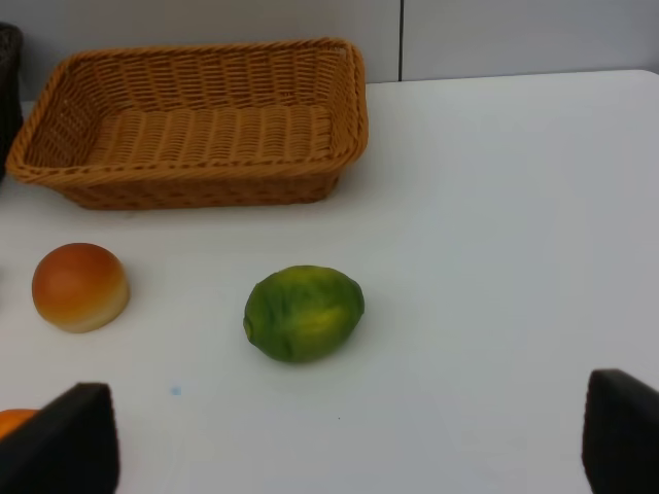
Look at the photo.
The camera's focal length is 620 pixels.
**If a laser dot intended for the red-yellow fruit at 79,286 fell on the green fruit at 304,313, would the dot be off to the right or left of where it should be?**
right

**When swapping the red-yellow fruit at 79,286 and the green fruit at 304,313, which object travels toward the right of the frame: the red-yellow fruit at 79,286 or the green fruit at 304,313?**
the red-yellow fruit

